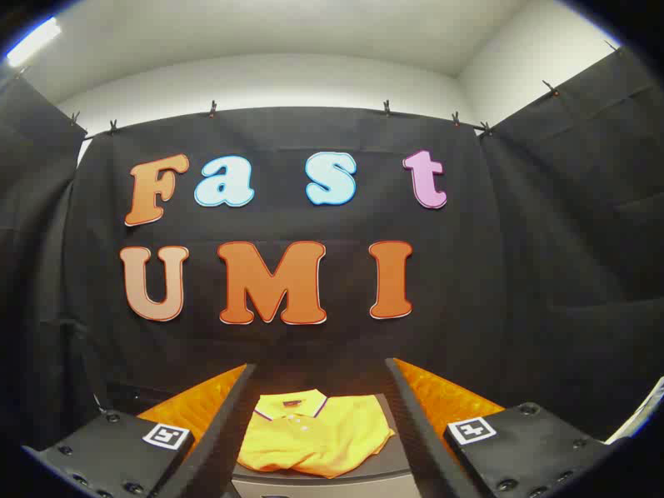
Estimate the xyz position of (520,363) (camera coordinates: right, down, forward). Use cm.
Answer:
(86.0, 58.0, 90.9)

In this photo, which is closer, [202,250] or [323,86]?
[202,250]

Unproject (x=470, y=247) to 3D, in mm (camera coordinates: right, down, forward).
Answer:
(619, -10, 1114)

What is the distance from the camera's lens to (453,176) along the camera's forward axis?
1201 mm

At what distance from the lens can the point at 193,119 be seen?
116.0cm

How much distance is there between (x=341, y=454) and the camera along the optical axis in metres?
0.329

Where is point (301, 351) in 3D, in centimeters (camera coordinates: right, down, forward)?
(-10.9, 42.6, 91.9)

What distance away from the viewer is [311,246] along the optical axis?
1026mm

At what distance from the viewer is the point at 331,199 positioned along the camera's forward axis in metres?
1.102

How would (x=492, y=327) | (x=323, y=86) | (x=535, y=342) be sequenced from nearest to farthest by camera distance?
1. (x=535, y=342)
2. (x=492, y=327)
3. (x=323, y=86)

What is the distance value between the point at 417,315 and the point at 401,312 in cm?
7.1

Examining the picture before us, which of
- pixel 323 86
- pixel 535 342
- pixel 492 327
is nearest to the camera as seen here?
pixel 535 342

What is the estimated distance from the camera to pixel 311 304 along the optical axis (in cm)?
96.6

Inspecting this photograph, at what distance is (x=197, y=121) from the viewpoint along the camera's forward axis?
115.9 cm

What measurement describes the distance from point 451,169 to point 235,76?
1641 mm

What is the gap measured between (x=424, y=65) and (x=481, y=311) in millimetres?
2212

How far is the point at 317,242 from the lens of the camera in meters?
1.034

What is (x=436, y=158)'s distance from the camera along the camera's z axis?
1222 mm

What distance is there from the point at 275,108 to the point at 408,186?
814mm

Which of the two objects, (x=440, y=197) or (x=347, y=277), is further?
(x=440, y=197)

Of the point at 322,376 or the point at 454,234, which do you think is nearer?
the point at 322,376

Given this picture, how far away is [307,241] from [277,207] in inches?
7.81

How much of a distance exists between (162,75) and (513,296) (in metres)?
2.991
